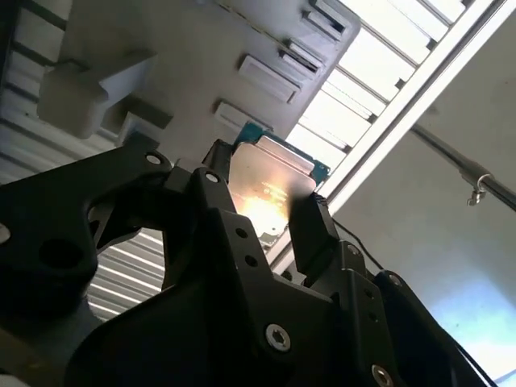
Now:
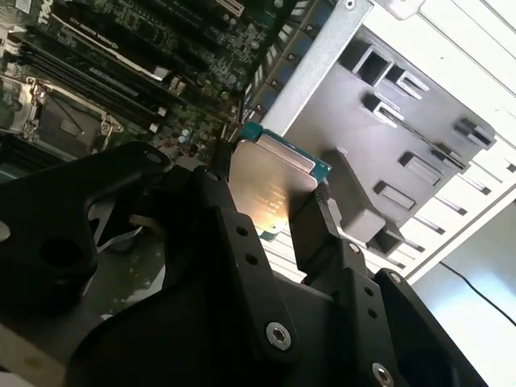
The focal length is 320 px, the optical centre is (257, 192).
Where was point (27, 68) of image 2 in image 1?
out of view
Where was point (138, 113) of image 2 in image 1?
out of view
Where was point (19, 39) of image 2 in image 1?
out of view
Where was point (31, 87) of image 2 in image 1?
out of view
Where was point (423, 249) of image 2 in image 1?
hidden
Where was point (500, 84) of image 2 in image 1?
out of view
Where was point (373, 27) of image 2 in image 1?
out of view
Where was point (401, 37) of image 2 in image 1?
out of view
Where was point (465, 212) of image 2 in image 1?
[349, 148]
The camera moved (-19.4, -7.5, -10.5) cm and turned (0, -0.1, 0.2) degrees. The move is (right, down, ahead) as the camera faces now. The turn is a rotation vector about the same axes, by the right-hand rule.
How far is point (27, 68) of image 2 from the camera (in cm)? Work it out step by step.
Match in image 1: out of view, so can't triangulate
Depth ~ 31.9 cm
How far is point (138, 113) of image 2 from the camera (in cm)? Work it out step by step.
Match in image 1: out of view, so can't triangulate
Depth ~ 34.0 cm
